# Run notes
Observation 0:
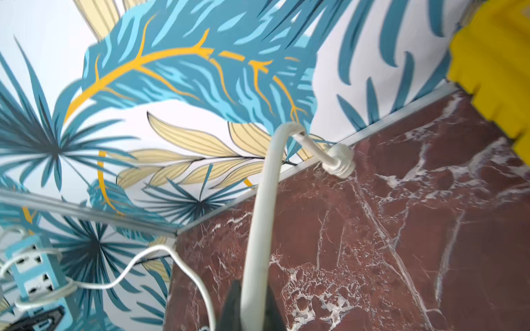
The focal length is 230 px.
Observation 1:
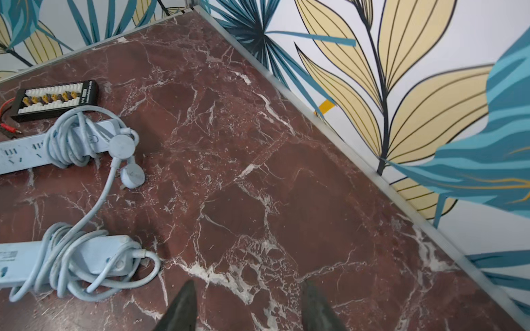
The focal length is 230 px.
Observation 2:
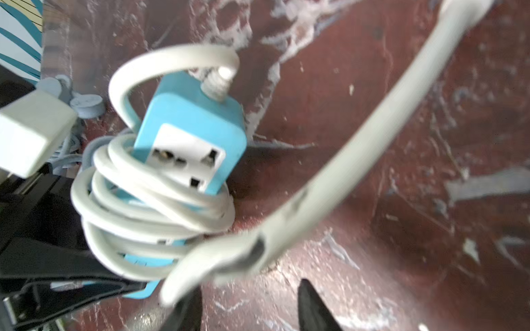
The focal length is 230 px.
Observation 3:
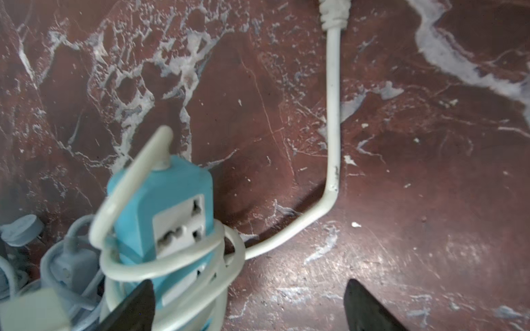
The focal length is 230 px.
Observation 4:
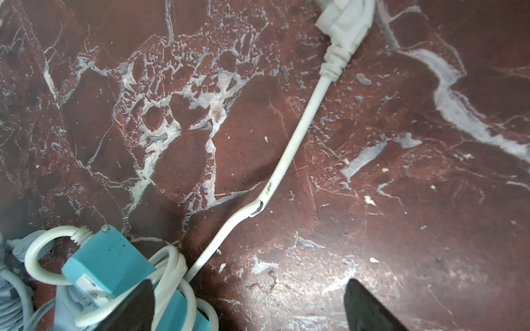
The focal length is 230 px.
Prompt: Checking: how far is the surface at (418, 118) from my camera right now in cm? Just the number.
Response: 14.9

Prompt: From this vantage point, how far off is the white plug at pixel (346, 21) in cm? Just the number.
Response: 13.9

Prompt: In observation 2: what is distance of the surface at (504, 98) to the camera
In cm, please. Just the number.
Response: 9.6

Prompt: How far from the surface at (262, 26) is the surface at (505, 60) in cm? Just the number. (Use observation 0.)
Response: 25.8

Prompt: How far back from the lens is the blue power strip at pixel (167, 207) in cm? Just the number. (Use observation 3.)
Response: 11.7

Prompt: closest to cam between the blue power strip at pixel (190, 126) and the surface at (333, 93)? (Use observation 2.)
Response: blue power strip at pixel (190, 126)

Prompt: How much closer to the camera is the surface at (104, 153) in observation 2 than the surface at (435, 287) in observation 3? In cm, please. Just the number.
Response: 4.3

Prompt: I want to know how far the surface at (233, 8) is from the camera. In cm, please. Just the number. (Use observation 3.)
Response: 15.4

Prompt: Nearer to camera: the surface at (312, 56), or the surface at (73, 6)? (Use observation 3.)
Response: surface at (312, 56)

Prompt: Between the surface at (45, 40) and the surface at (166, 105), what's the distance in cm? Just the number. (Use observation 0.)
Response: 19.3

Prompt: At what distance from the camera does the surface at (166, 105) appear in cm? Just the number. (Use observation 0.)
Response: 42.9

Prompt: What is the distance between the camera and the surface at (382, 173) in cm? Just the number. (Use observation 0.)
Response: 41.5

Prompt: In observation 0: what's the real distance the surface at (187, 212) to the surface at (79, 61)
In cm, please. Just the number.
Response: 57.6

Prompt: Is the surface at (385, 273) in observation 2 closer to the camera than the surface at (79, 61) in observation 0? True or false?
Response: true

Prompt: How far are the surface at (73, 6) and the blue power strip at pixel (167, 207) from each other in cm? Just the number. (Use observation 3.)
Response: 22.1

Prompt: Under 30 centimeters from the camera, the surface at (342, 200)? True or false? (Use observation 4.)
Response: true

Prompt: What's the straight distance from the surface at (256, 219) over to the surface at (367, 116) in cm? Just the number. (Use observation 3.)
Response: 10.2

